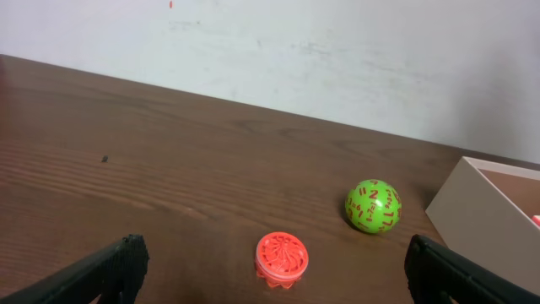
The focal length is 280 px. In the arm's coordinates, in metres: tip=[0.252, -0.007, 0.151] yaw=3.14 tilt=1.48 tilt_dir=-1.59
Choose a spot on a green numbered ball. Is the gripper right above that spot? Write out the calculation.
Green numbered ball: pixel (374, 201)
Where the gripper would land: below the image
Error right in the image ≈ 0.145 m
Error up in the image ≈ 0.177 m
Image right, in the arm's axes = (cos(yaw), sin(yaw)) = (cos(3.14), sin(3.14)) = (-1.000, 0.002)
Image up, in the arm's axes = (-sin(yaw), cos(yaw)) = (-0.002, -1.000)
Move = error right × image right + error up × image up = 0.145 × (-1.000, 0.002) + 0.177 × (-0.002, -1.000) = (-0.145, -0.177) m
Goal = tip + move = (0.252, -0.007) + (-0.145, -0.177) = (0.107, -0.184) m
Length of the move = √((-0.145)² + (-0.177)²) = 0.229 m
Lined up (within 0.02 m)? 0.229 ≥ 0.02, so no
